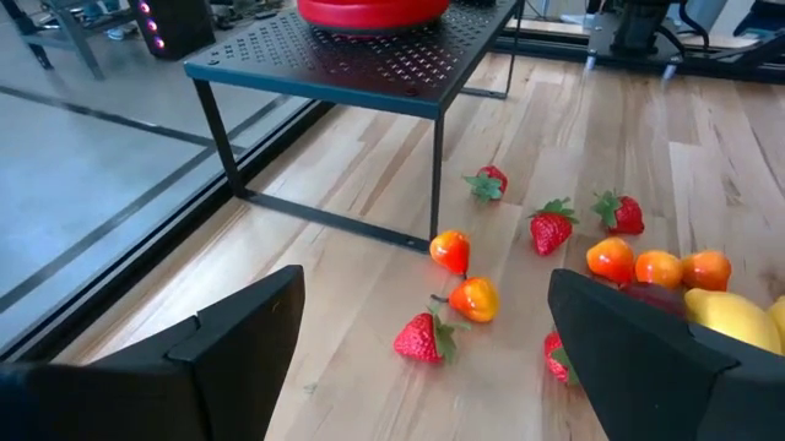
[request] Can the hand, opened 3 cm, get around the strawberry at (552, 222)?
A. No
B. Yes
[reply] A.
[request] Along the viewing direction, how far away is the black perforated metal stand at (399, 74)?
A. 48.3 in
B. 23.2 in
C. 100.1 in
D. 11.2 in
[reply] D.
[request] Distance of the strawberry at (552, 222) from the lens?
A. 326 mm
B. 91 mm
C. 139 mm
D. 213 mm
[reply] A.
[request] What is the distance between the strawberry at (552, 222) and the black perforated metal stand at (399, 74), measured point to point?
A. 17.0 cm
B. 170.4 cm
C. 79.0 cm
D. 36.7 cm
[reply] A.
